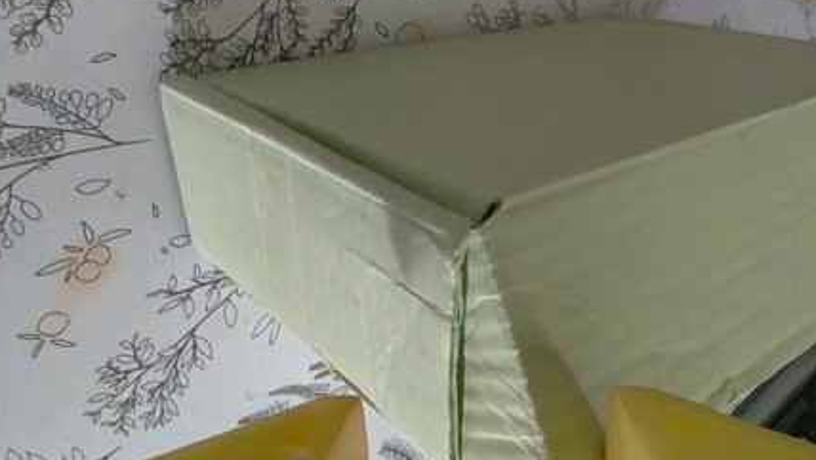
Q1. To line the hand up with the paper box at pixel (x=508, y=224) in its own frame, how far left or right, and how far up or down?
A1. 0.2 centimetres to the right, then 2.5 centimetres up

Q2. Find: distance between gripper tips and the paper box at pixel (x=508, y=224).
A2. 2.6 centimetres

